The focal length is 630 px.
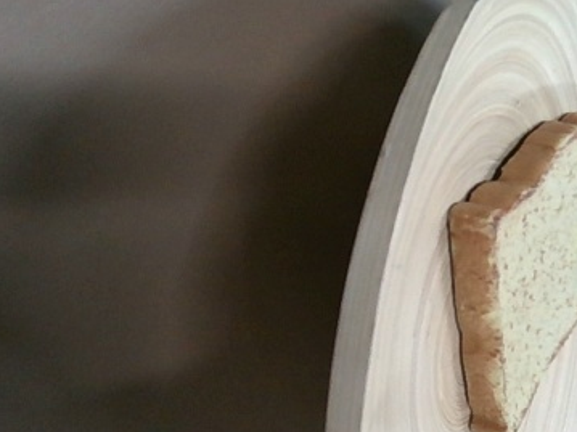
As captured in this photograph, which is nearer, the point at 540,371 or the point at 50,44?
the point at 50,44

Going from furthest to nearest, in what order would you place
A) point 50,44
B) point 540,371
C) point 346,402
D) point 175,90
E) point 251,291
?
point 540,371, point 251,291, point 175,90, point 50,44, point 346,402

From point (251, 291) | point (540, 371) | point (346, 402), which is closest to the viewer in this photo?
point (346, 402)

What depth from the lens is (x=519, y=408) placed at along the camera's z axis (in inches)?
9.66

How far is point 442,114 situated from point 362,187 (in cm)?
7.2

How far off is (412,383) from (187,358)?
7.6 cm

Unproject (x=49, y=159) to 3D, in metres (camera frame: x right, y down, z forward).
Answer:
(-0.064, -0.015, 0.183)

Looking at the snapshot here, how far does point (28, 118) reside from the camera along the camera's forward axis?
7.06 inches

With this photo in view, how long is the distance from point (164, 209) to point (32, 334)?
2.07 inches

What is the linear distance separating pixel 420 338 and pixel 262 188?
76 millimetres

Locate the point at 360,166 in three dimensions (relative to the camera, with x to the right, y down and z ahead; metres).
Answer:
(0.030, -0.020, 0.256)

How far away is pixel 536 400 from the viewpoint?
28.7cm

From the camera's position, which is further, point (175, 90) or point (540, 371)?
point (540, 371)

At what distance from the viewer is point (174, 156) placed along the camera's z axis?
0.675 ft

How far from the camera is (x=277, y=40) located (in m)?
0.227

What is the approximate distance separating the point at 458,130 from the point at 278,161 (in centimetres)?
6.5

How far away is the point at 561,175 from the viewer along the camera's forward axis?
0.238 metres

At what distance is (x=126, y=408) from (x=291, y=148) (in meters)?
0.106

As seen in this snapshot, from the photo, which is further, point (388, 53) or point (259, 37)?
point (388, 53)

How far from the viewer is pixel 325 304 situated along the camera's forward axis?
24.8 centimetres

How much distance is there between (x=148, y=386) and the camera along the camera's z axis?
0.203 m

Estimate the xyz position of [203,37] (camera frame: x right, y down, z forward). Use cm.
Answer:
(-2.6, -5.6, 21.0)

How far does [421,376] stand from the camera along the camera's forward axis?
0.693 feet
